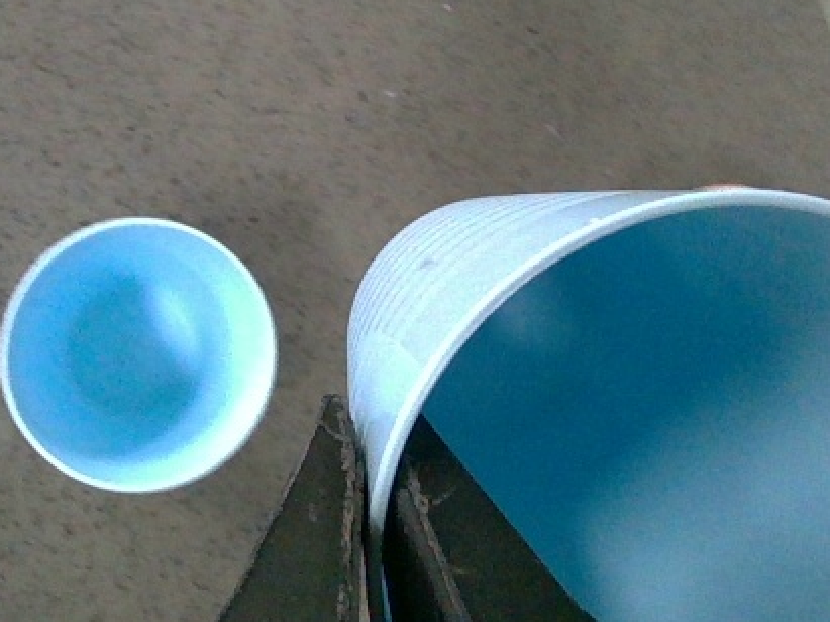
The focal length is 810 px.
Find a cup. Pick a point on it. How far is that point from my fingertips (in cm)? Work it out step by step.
Where the fingertips would meet: pixel (362, 416), depth ≈ 10.0 cm
Cup: pixel (140, 336), depth ≈ 29.4 cm
Ahead = object depth − fingertip depth = 29.4 − 10.0 = 19.4 cm
Right of the fingertips ≈ -6.6 cm
Down from the fingertips ≈ 1.4 cm
Distance = √(ahead² + right² + down²) = √(19.4² + (-6.6)² + 1.4²) = 20.5 cm
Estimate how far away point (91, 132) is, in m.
0.31
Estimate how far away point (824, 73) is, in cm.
41.1
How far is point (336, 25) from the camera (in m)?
0.34
